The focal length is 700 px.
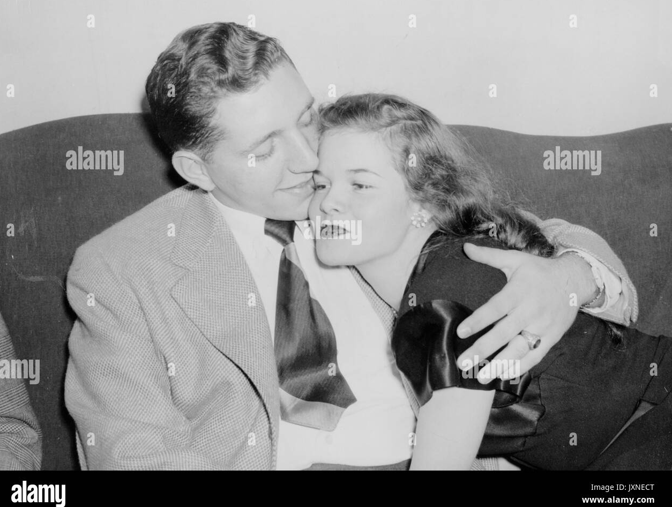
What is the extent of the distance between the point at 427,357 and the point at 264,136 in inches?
19.9

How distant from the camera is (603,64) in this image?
71.0 inches

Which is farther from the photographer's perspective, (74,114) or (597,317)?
(74,114)

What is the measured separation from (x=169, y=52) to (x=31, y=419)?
0.76m

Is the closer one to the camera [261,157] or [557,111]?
[261,157]

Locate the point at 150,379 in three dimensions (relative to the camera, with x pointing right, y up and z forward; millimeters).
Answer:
(-334, -227, 1261)

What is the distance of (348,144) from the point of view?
1.33 meters

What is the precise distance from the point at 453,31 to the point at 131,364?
110 cm

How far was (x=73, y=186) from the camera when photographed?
1508mm

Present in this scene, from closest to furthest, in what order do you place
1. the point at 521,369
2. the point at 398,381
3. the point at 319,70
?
1. the point at 521,369
2. the point at 398,381
3. the point at 319,70

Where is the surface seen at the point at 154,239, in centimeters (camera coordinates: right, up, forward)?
(-35, 3, 135)

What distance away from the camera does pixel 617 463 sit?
1.38 meters

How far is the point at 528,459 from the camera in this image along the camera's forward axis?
1381 millimetres

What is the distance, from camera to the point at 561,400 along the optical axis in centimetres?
133

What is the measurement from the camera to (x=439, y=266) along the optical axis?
1.23 meters

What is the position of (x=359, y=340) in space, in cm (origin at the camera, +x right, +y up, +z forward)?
(5, -18, 147)

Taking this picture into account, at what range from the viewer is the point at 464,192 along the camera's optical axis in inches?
55.2

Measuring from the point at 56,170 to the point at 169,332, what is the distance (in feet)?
1.58

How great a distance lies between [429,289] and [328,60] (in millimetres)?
757

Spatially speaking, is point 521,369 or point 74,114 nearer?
point 521,369

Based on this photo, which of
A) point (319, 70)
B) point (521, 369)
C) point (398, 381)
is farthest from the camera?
point (319, 70)

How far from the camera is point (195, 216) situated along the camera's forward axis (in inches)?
55.3

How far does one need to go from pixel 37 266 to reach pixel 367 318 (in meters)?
0.70
